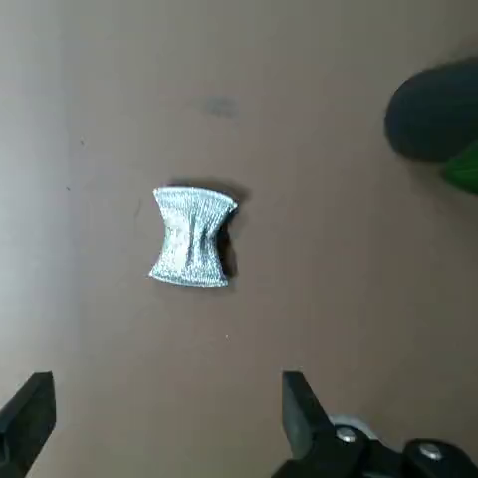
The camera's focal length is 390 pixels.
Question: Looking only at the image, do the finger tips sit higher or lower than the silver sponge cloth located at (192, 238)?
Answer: lower

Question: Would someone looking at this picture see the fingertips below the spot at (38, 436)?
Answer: no

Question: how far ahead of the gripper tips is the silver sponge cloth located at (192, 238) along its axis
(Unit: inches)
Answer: 11.6

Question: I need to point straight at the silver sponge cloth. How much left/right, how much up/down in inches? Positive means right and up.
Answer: (+0.3, +0.9)

